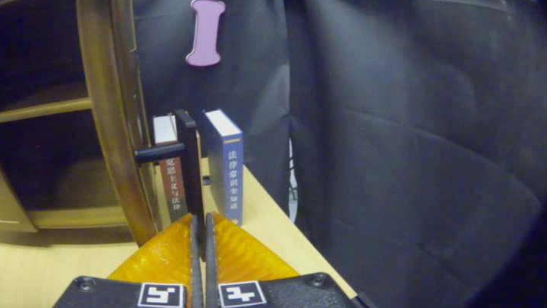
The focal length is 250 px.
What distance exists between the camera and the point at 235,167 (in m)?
0.473

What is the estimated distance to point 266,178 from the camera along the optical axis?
127.6cm

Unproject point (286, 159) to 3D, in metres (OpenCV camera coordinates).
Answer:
(0.064, 0.033, 1.225)

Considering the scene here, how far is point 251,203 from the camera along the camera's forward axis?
0.652 m

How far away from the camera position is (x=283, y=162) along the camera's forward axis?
1.229 metres

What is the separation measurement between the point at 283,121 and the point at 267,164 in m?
0.260

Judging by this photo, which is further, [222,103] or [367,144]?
[222,103]

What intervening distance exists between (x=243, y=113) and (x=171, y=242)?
3.319 feet

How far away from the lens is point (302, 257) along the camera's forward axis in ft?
1.594

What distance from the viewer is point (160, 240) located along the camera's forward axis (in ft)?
0.343

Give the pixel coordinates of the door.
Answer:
[106,44]

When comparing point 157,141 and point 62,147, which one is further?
point 62,147

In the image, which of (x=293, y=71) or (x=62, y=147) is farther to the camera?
(x=293, y=71)

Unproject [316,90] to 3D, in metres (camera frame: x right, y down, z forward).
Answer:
(0.154, -0.231, 0.800)

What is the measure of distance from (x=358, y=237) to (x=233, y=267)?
0.765 meters

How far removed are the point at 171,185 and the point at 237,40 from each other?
0.753 meters

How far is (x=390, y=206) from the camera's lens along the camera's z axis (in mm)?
631

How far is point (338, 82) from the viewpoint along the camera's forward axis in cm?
67.4
